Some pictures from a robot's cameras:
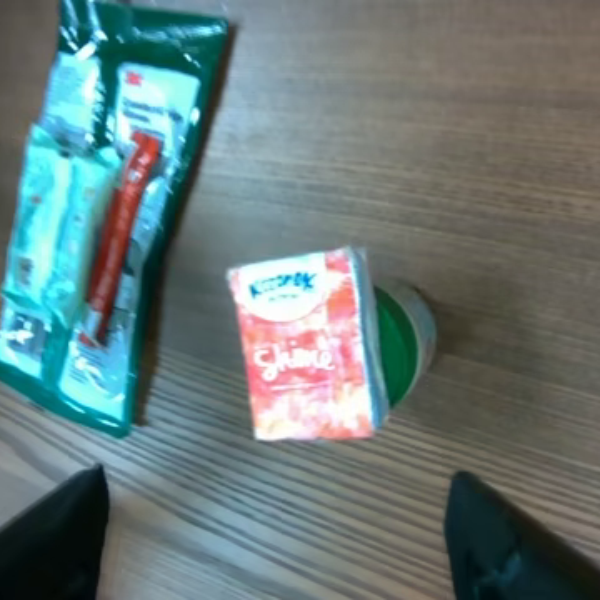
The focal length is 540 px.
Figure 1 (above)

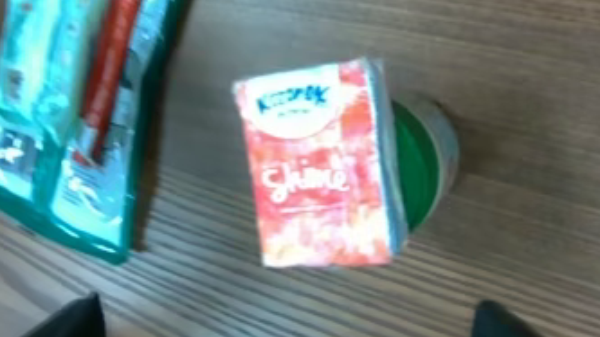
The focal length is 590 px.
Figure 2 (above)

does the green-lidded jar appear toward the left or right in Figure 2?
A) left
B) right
B)
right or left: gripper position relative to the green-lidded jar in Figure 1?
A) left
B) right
A)
